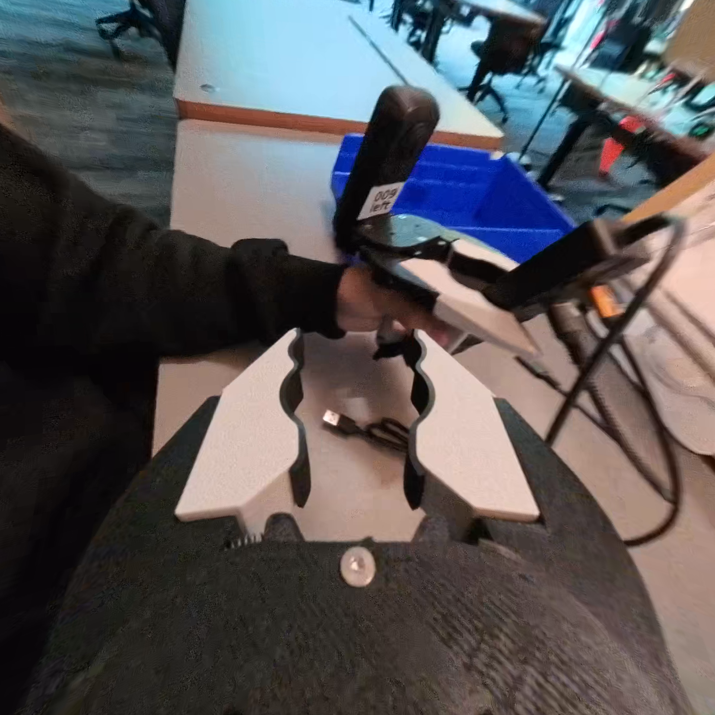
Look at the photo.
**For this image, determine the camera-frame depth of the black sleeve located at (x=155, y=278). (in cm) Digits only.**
26.3

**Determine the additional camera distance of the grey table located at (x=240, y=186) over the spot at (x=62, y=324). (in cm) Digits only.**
22.9

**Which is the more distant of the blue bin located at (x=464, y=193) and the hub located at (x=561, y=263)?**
blue bin

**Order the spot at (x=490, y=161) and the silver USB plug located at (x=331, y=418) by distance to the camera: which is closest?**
silver USB plug located at (x=331, y=418)

